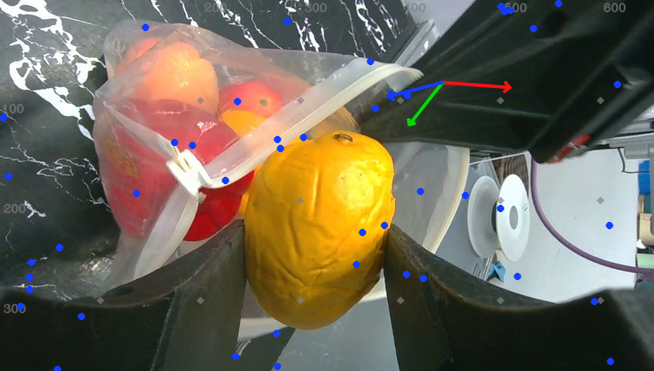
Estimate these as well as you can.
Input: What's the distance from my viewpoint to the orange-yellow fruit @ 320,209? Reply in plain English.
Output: The camera is 0.114 m from the orange-yellow fruit @ 320,209.
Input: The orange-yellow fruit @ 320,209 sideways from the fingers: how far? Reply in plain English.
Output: 0.002 m right, roughly.
